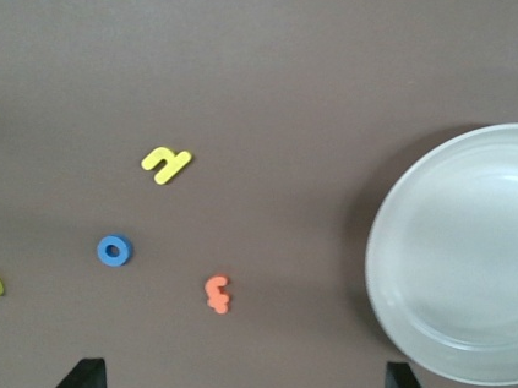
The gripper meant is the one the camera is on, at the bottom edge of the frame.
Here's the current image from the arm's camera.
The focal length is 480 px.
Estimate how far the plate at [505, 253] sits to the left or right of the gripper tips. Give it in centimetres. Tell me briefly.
Something like 18.2 cm right.
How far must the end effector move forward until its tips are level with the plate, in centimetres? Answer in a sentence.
I'd say 19.3 cm.
